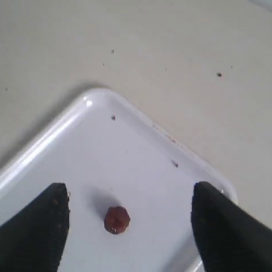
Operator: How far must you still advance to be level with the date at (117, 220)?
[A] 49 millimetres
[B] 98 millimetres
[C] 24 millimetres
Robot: B
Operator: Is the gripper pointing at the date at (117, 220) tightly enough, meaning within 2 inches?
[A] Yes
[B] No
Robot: B
